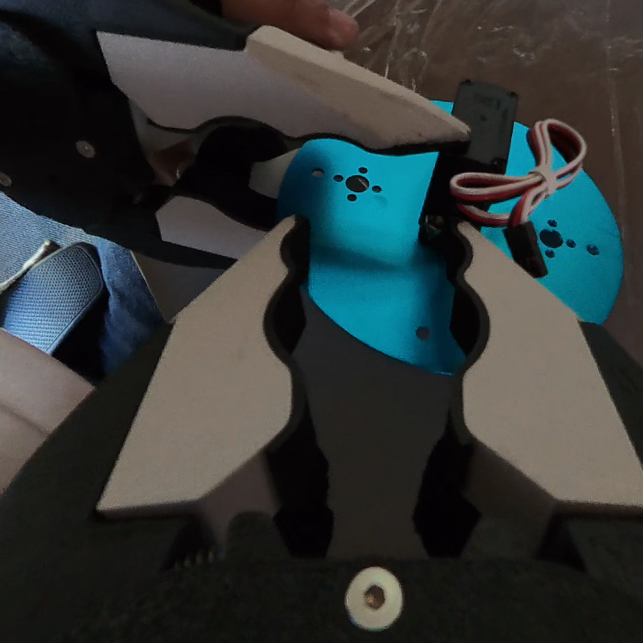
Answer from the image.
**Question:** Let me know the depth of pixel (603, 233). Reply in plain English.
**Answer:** About 0.152 m from the camera.

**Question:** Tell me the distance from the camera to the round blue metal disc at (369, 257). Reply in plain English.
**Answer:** The camera is 0.148 m from the round blue metal disc at (369, 257).

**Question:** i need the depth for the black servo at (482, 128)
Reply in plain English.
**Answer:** Roughly 0.130 m.

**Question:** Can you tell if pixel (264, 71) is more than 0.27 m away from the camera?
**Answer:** No

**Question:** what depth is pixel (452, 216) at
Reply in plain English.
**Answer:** Somewhere near 0.138 m.

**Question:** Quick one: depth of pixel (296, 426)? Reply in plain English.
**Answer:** I'd estimate 0.076 m.

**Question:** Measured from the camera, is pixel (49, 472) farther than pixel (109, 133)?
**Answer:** No

